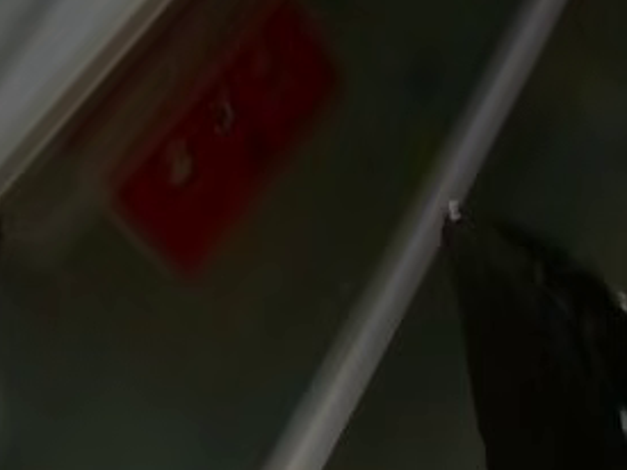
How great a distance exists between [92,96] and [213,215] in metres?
0.094

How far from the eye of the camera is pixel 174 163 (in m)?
0.343

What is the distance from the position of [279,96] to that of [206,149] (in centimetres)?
4.2

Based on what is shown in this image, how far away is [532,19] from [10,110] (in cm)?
21.1

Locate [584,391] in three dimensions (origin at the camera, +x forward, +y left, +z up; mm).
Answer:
(81, -22, -12)

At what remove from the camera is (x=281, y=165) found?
39.2 cm

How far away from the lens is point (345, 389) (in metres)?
0.318

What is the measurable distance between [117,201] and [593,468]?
0.877 ft

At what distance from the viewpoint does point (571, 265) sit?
9.5 centimetres

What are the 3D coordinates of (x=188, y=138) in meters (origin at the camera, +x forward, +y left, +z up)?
(0.342, 0.047, 0.036)

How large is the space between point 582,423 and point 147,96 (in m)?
0.253

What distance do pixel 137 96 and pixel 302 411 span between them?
0.389 feet

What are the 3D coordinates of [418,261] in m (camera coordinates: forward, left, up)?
(0.335, -0.035, -0.008)

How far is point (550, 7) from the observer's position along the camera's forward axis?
37.7cm

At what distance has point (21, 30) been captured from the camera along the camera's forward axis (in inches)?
11.60

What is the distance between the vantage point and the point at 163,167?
340 millimetres

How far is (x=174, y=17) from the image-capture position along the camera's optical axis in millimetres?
302

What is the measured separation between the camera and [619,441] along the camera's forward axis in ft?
0.252
